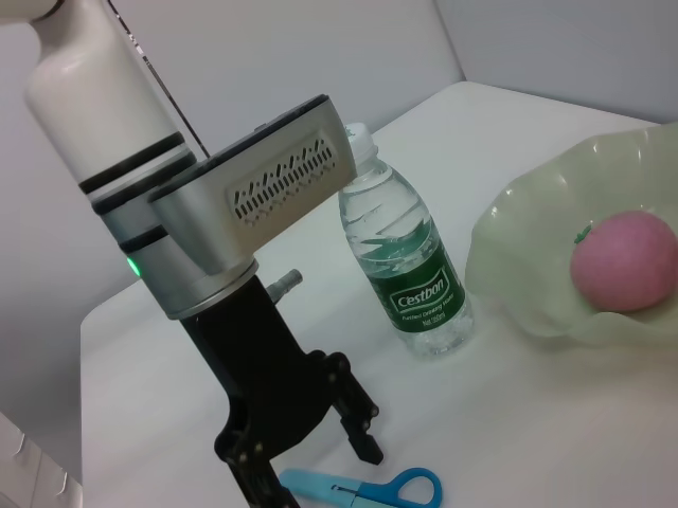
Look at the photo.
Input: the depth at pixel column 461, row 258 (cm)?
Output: 56.1 cm
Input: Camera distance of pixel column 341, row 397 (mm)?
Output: 377 mm
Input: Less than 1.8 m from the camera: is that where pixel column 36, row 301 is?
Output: yes
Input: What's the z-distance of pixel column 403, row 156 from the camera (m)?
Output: 0.781 m
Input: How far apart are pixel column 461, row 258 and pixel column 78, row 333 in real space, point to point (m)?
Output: 0.535 m
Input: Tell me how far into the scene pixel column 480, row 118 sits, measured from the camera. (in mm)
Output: 771 mm
